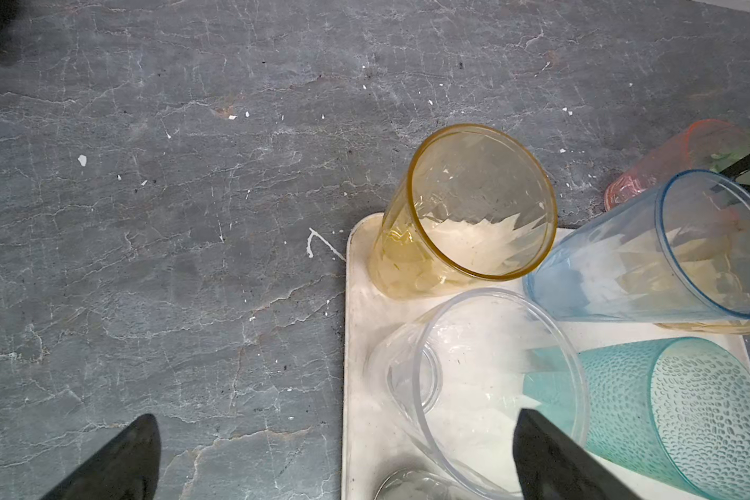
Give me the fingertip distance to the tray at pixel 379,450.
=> Estimated at 20.5 centimetres.
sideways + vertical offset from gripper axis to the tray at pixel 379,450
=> It's 3.3 centimetres right and 16.9 centimetres down in the gripper's frame.
